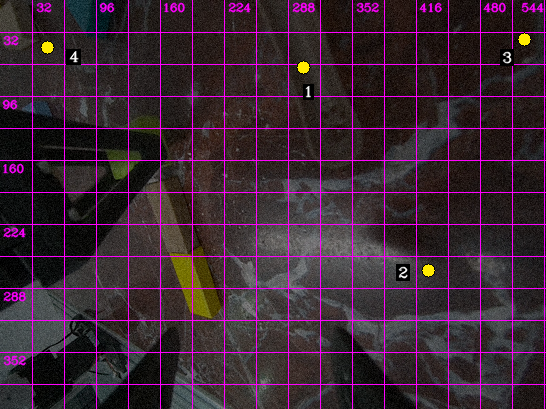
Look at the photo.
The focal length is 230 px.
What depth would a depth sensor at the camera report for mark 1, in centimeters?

9.8

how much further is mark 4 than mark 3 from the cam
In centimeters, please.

13.7

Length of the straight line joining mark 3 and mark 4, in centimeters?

35.9

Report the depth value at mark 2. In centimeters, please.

11.9

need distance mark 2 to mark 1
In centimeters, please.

10.7

